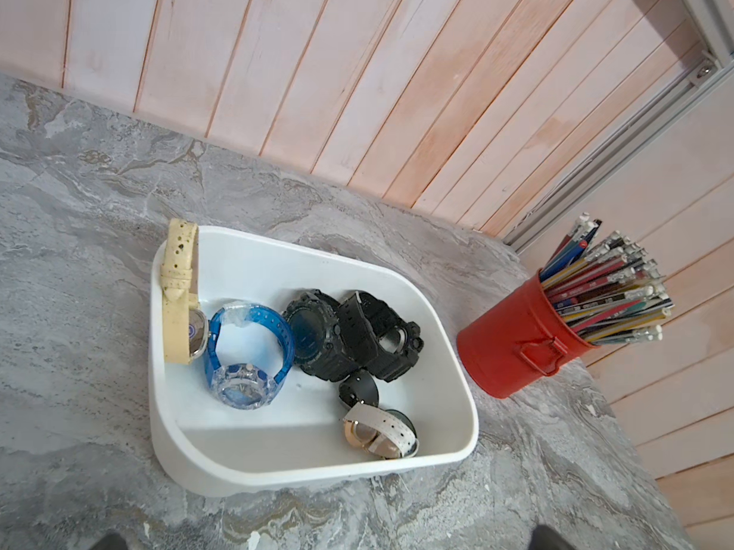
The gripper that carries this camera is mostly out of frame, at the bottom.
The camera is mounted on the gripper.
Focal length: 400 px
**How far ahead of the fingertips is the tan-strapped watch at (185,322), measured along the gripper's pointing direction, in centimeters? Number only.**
13.9

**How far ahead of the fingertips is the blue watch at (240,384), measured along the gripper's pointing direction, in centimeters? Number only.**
14.8

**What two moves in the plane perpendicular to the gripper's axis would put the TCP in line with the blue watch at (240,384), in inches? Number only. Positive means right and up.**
[-2.2, -2.4]

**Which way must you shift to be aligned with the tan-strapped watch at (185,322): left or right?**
left

